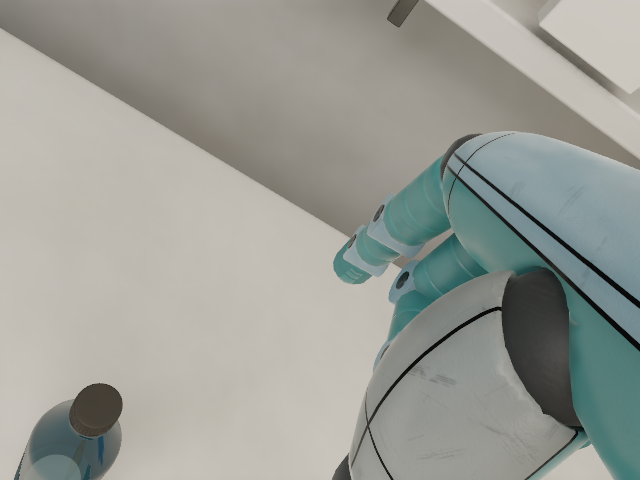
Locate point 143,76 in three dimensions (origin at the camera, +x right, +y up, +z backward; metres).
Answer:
(-0.589, 0.545, -1.736)

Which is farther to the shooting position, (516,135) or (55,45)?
(55,45)

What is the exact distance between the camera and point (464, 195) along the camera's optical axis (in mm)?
119

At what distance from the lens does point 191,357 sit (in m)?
0.65

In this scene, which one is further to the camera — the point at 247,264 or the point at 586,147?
the point at 586,147

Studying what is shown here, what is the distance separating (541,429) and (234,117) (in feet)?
5.81

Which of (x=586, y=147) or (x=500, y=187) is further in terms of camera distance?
(x=586, y=147)

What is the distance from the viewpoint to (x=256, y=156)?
6.091 ft

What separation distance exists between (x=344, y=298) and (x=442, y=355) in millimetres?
753

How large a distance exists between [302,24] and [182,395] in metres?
1.20

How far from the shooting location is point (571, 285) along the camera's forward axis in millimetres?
79

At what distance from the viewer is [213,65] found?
1.65 meters

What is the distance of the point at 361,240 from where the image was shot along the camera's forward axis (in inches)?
8.26

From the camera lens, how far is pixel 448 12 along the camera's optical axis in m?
0.86

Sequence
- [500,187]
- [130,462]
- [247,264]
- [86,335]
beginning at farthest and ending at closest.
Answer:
[247,264], [86,335], [130,462], [500,187]

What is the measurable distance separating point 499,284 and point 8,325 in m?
0.61

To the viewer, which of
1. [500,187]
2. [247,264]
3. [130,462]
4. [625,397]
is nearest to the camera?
[625,397]

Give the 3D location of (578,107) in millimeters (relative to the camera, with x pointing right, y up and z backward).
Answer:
(454, 233, -915)

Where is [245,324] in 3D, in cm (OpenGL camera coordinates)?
(-10.2, -11.6, -71.6)

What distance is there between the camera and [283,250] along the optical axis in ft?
2.72

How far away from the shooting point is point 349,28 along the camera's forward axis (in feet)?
4.84

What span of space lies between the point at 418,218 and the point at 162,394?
20.59 inches

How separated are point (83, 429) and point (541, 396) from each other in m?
0.35
